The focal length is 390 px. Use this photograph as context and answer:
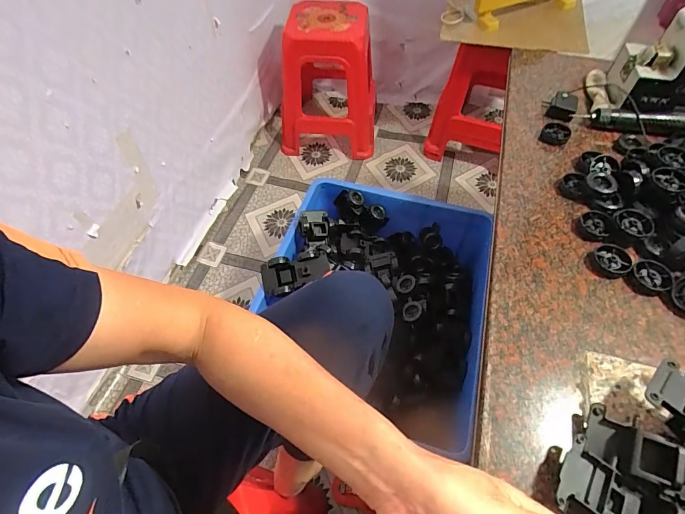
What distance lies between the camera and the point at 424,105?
1.983 metres

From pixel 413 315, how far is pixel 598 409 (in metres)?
0.383

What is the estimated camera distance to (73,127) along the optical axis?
804 millimetres

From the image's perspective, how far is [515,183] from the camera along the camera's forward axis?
644 mm

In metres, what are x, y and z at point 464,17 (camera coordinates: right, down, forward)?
(0.442, -0.870, 1.406)

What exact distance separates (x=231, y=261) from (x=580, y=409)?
3.711 ft

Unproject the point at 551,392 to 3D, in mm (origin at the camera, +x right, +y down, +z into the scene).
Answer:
(238, 155, 442)

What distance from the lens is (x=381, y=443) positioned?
10.33 inches

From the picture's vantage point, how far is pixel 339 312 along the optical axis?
375mm

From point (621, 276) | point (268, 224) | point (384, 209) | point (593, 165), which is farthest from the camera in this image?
point (268, 224)

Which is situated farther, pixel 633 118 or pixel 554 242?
pixel 633 118

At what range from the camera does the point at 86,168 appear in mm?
863

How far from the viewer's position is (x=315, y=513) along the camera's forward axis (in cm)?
88.2

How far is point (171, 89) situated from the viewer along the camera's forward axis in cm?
109.3

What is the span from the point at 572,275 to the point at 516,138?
0.300m

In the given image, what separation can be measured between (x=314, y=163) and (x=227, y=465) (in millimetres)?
1338

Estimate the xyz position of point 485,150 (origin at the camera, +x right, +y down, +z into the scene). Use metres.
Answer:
(0.604, -0.448, 1.632)

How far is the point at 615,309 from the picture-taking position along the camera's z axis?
0.502m

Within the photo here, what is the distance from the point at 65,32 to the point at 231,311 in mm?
750

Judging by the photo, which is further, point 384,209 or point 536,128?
point 384,209

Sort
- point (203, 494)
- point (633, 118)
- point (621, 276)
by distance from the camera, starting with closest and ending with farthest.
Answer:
1. point (203, 494)
2. point (621, 276)
3. point (633, 118)

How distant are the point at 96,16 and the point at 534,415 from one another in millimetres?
1047

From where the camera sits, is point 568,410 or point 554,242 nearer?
point 568,410
